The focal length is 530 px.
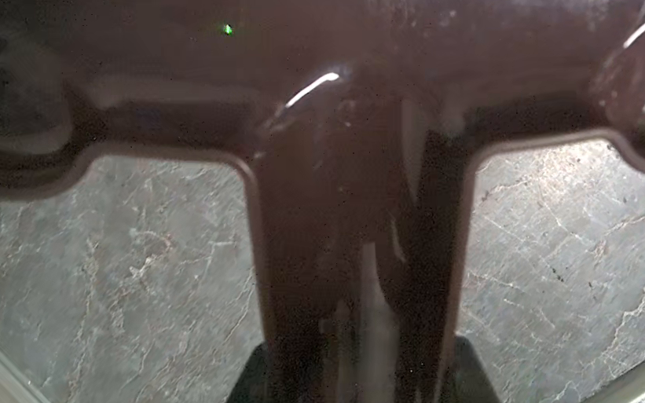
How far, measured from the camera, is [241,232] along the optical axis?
0.332 m

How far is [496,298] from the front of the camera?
311mm

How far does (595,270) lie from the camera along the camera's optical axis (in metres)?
0.291

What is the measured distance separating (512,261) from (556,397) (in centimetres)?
8.5

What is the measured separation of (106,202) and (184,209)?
0.051 metres

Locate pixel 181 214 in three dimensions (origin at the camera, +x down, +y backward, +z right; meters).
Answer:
(0.004, -0.336, -0.084)

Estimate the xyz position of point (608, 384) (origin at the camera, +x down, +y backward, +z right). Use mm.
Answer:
(94, -317, 164)

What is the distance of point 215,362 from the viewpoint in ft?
1.229

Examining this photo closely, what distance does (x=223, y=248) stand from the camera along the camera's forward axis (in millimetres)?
340

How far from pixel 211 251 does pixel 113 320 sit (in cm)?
8.9

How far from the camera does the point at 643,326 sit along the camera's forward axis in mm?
298

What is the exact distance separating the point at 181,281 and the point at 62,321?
9.4 cm

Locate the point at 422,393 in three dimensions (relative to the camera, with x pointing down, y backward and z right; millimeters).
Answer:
(26, -86, 15)

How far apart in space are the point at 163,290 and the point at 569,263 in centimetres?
24.5

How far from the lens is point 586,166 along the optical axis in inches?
10.57

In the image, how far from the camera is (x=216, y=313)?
36.0 cm

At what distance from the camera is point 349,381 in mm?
83
